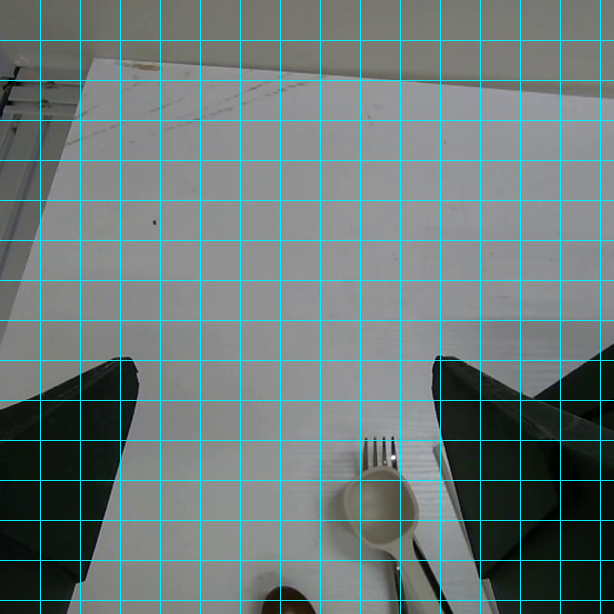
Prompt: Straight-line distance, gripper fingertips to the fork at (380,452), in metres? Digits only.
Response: 0.226

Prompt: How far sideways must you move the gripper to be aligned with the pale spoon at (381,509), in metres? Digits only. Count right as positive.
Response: 0.059

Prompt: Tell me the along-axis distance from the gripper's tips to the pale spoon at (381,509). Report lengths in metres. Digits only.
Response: 0.025

